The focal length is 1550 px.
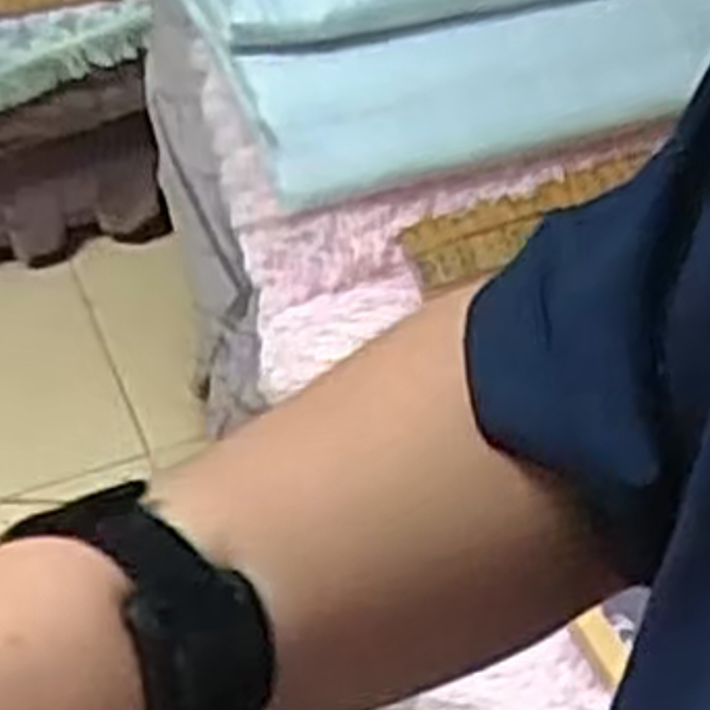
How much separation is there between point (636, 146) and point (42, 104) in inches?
29.64

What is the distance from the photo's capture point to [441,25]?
143.6cm

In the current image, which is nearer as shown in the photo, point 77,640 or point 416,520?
point 77,640

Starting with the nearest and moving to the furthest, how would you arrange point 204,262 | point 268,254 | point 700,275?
point 700,275 → point 268,254 → point 204,262

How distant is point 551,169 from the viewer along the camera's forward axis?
60.17 inches

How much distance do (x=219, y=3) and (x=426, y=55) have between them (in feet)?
0.651

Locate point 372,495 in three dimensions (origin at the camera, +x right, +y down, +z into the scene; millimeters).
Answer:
(4, 33, 362)

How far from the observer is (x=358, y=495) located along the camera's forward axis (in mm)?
361

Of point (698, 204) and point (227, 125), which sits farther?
point (227, 125)

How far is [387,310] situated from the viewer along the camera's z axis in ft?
4.947

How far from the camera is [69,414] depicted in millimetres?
2035

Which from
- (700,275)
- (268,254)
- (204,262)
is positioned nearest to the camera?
(700,275)

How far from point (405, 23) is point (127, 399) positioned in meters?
0.809

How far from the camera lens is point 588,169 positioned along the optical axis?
5.080 ft

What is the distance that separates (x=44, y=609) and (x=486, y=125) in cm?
122.5

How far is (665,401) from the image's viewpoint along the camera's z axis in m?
0.355

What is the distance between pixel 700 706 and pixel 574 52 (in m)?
1.250

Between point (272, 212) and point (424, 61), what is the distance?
0.634ft

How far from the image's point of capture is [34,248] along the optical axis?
85.82 inches

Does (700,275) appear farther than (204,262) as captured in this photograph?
No

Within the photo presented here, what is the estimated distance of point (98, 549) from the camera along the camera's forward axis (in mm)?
315

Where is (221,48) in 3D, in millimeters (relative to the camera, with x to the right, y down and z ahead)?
(-124, -283, 1458)

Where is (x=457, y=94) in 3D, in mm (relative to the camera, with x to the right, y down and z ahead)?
(95, -240, 1450)
